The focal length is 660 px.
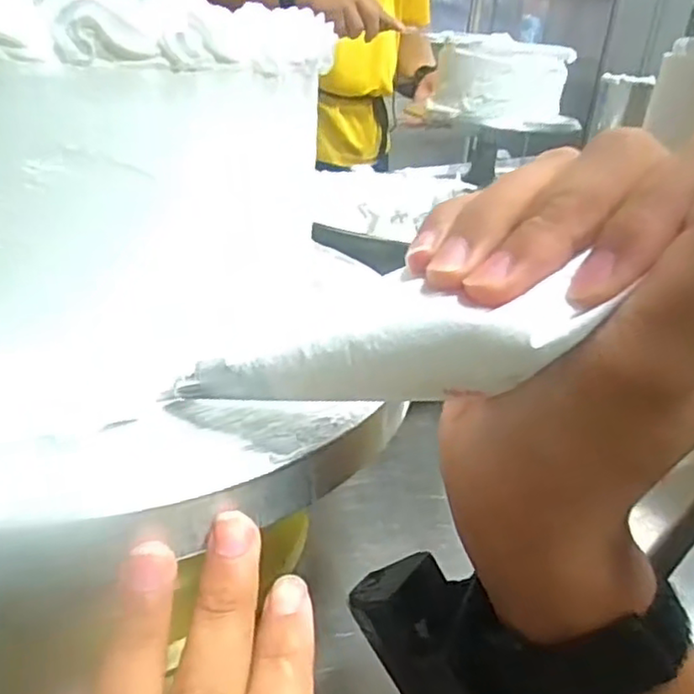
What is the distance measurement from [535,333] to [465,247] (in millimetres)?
29

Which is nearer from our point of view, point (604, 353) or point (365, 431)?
point (604, 353)

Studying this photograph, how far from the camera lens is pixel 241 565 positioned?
0.178 meters

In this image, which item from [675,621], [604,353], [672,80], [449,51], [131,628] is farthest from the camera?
[449,51]

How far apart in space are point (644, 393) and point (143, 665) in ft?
0.442

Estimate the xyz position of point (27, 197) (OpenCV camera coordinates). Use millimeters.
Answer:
(-85, -40, 175)

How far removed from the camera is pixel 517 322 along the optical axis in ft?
0.497

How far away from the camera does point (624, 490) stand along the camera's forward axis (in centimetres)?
16.4

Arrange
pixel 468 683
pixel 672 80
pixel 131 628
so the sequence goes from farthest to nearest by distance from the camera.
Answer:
pixel 672 80, pixel 468 683, pixel 131 628

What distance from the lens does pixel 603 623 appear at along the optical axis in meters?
0.181

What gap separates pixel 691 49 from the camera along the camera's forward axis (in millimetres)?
666

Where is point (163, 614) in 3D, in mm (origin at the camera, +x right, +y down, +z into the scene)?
(-47, 69, 170)

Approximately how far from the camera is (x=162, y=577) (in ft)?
0.564

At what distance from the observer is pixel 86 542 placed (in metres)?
0.172

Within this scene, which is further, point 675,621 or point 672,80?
point 672,80

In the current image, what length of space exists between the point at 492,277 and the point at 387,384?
0.129 ft

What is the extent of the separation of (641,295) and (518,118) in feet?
3.120

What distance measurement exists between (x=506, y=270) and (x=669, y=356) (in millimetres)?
40

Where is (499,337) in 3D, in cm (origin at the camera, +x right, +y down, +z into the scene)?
(3.5, -0.2, 15.1)

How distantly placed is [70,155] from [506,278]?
117 millimetres

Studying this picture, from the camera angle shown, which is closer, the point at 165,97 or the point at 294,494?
the point at 165,97

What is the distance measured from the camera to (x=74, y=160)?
0.573ft

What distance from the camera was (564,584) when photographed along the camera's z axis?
0.579ft
